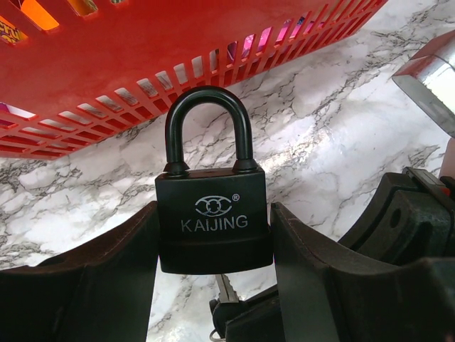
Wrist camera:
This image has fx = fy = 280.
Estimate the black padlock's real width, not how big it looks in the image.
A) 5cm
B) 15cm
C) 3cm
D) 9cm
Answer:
A) 5cm
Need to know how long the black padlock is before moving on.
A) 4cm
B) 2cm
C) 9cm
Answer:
C) 9cm
